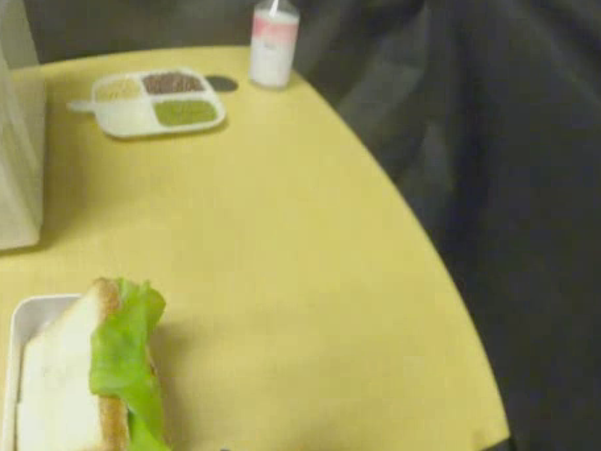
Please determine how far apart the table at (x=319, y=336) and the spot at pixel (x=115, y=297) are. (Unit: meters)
Somewhere around 0.190 meters.
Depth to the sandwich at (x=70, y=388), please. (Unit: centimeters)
17.4 centimeters from the camera.
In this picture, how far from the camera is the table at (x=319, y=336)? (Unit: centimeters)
34.1 centimeters.
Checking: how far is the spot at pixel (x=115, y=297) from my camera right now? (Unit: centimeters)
It's roughly 20.3 centimeters from the lens.
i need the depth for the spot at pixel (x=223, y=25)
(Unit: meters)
I'd say 0.628 meters.
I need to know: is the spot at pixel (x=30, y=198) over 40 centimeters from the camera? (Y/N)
N.
